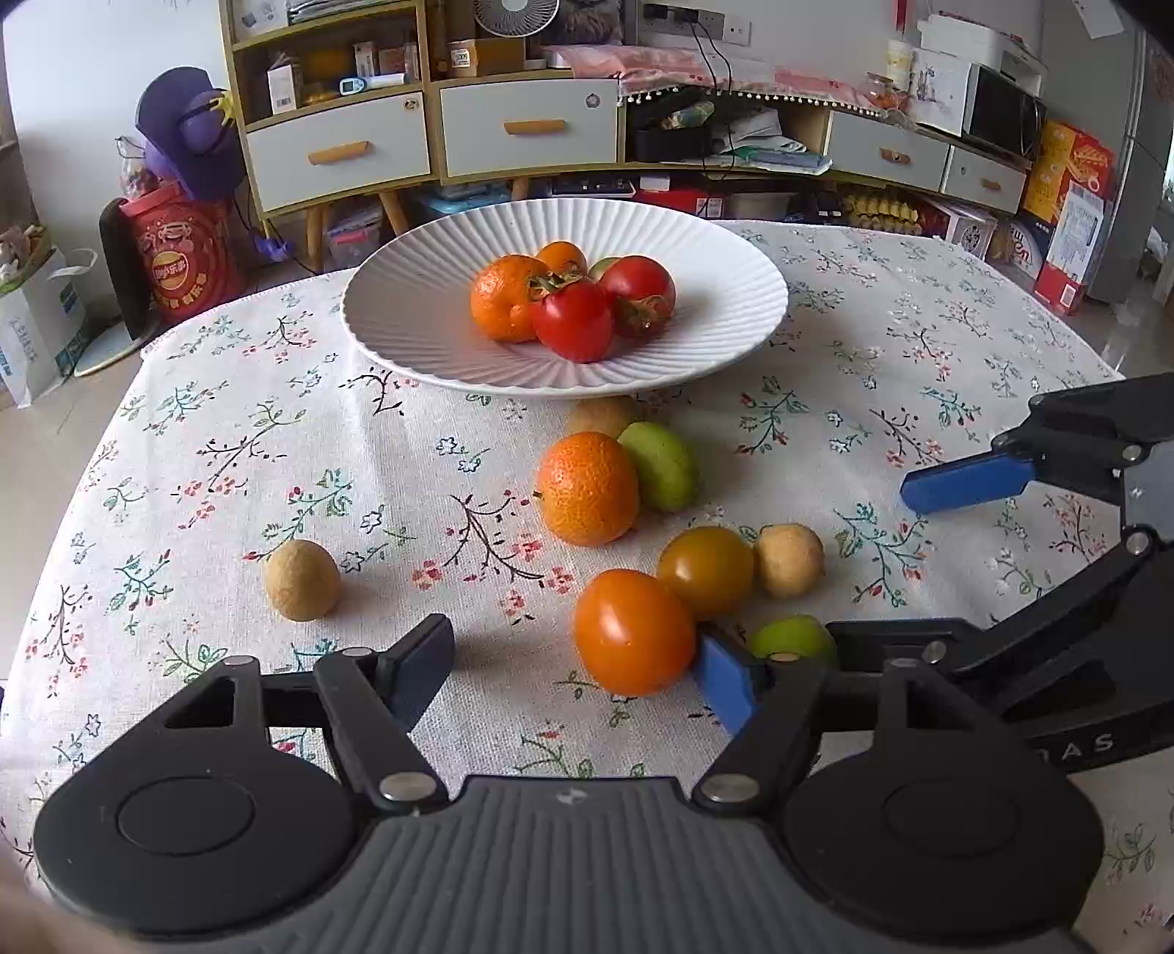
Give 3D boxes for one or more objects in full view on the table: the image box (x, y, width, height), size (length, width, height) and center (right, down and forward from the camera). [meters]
- orange tomato: [574, 569, 122, 127], [0.032, 0.027, 0.027], [0.011, 0.046, 0.143] m
- small tan ball: [263, 539, 78, 83], [0.024, 0.019, 0.021], [-0.090, 0.035, 0.156] m
- small tan ball: [756, 524, 68, 75], [0.021, 0.018, 0.021], [0.063, 0.029, 0.163] m
- orange tomato: [536, 432, 104, 115], [0.030, 0.027, 0.031], [0.000, 0.008, 0.175] m

